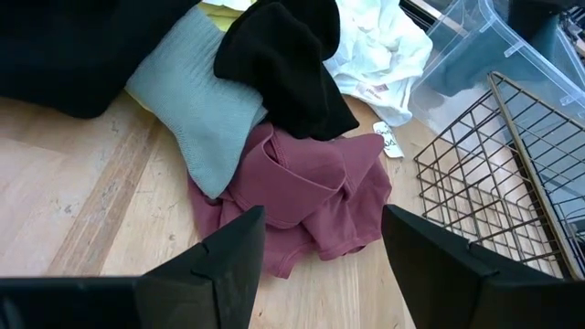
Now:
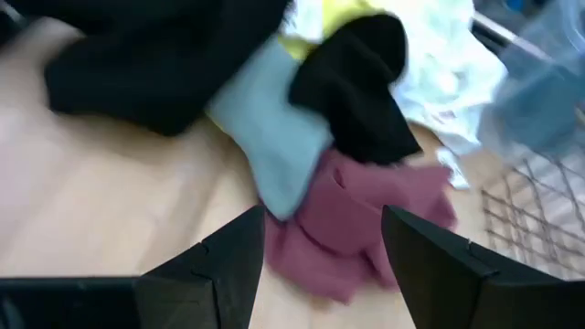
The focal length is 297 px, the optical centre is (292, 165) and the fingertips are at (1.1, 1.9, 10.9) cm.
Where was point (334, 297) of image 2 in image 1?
[273, 272]
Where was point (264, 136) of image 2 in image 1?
[191, 112]
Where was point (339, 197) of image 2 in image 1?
[275, 172]
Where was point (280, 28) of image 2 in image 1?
out of view
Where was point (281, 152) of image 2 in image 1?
[211, 128]
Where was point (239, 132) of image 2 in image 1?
[162, 108]
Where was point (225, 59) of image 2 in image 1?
[137, 27]
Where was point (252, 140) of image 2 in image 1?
[178, 116]
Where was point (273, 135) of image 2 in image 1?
[200, 110]
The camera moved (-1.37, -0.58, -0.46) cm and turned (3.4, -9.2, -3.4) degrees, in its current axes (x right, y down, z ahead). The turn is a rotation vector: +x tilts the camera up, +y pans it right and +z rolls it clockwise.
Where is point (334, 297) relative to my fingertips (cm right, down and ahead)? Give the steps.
In image 1: (273, 272)
Lens distortion: small
Corrected for the turn = (273, 272) rotated by (-3.4, 9.2, 3.4) degrees = (314, 293)
Parallax in x = 314 - 334 = -20 px
Pixels from centre = 314 - 292 = 22 px
Depth = (focal length * move right - pixels from centre * move ahead) / parallax = (297 * (-1.37) - 22 * (-0.46)) / (-20) = (-406.89 - (-10.12)) / (-20) = -396.77 / (-20) = 19.8 cm
Right of the camera = (x - centre x) * depth / focal length = (334 - 292) * 19.8 / 297 = 2.8 cm
Down from the camera = (y - centre y) * depth / focal length = (297 - 165) * 19.8 / 297 = 8.8 cm
Offset = (right, down, depth) - fingertips = (2.8, 8.8, 19.8) - (1.1, 1.9, 10.9) = (1.7, 6.9, 8.9) cm
Would the fingertips close on that exact spot? no
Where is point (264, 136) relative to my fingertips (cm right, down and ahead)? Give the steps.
In image 1: (191, 112)
Lens distortion: small
Corrected for the turn = (191, 112) rotated by (-3.4, 9.2, 3.4) degrees = (245, 128)
Parallax in x = 245 - 264 = -19 px
Pixels from centre = 245 - 292 = -47 px
Depth = (focal length * move right - pixels from centre * move ahead) / parallax = (297 * (-1.37) - (-47) * (-0.46)) / (-19) = (-406.89 - 21.62) / (-19) = -428.51 / (-19) = 22.6 cm
Right of the camera = (x - centre x) * depth / focal length = (264 - 292) * 22.6 / 297 = -2.1 cm
Down from the camera = (y - centre y) * depth / focal length = (136 - 165) * 22.6 / 297 = -2.2 cm
Offset = (right, down, depth) - fingertips = (-2.1, -2.2, 22.6) - (1.1, 1.9, 10.9) = (-3.2, -4.1, 11.7) cm
Would the fingertips close on that exact spot? no
